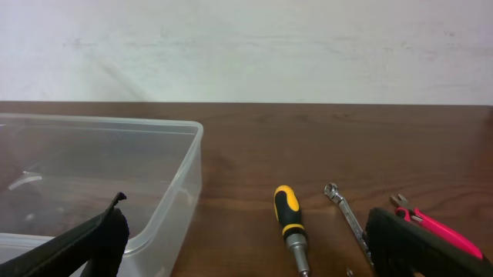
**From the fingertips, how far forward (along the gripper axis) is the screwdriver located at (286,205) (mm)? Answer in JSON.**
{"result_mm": 159}

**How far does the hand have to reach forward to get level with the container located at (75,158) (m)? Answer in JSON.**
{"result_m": 0.219}

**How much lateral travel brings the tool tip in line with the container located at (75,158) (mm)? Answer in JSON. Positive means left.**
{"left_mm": 229}

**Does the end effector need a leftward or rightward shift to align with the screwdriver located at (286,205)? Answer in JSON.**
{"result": "right"}

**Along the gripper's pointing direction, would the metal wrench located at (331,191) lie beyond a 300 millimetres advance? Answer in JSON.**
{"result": false}

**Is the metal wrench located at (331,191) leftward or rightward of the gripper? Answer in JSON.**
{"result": "right"}

